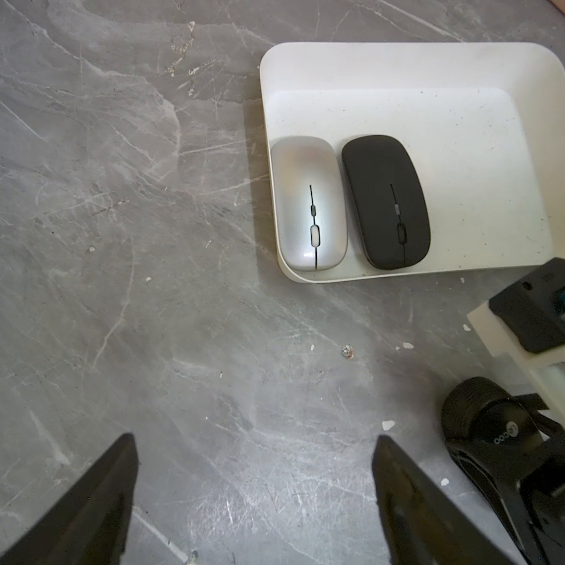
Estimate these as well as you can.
Query: Looking at the image, is the black mouse at (384,183) situated on the gripper's left or right?
Result: Right
Query: I need to center on the silver mouse at (309,189). Shift left or right?
Result: Right
Query: How far must you still advance to be level with the black mouse at (384,183)?
Result: Roughly 20.0 centimetres
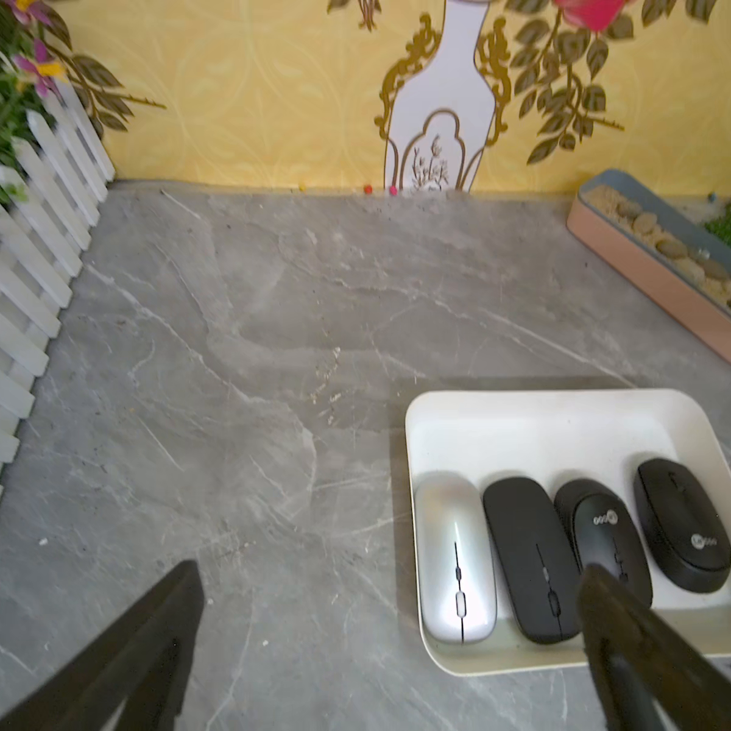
Query: Looking at the image, is the black mouse at (536,557) situated on the gripper's left or right?
Result: Right
Query: I need to center on the silver mouse at (455,561). Shift left or right?
Result: Right
Query: How far must you still advance to be level with the dark grey mouse at (682,526)?
Result: Roughly 16.8 centimetres
